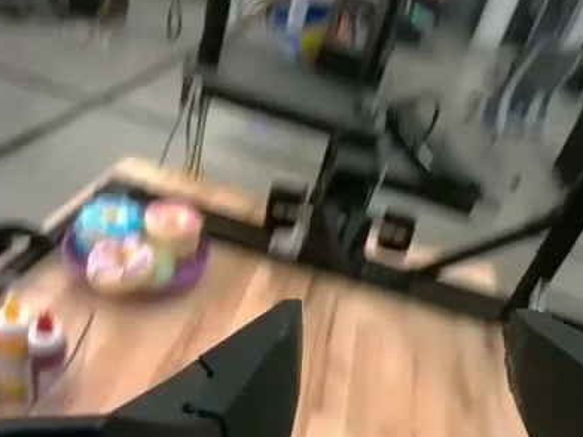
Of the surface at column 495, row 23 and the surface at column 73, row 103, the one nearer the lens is the surface at column 73, row 103.
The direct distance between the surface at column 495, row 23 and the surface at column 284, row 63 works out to 3.65 meters.
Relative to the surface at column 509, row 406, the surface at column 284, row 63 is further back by 0.62 meters.
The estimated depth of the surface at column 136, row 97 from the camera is 3.29 meters.
